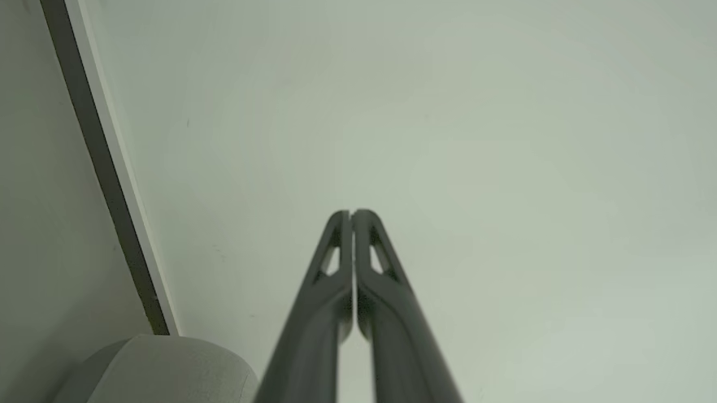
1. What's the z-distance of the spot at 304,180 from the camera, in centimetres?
73.3
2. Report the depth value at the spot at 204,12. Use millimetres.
587
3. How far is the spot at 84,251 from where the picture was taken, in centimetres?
70.2
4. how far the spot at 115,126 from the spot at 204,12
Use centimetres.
26.1
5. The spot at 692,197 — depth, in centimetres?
74.4
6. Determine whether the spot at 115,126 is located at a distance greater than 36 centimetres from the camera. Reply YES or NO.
YES
